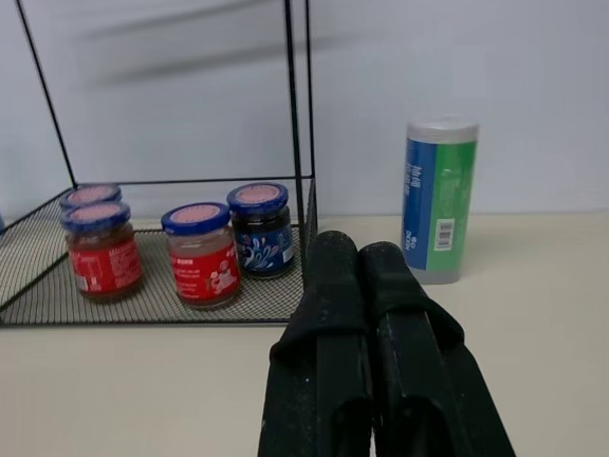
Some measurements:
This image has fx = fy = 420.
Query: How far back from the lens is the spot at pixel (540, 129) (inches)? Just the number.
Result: 18.7
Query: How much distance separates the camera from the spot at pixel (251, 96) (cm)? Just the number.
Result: 48.5
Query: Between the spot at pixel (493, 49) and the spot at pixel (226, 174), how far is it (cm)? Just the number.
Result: 33.6
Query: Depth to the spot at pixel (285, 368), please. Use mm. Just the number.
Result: 67
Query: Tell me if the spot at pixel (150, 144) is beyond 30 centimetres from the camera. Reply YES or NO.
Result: YES
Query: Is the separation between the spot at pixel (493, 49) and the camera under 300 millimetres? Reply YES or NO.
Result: NO
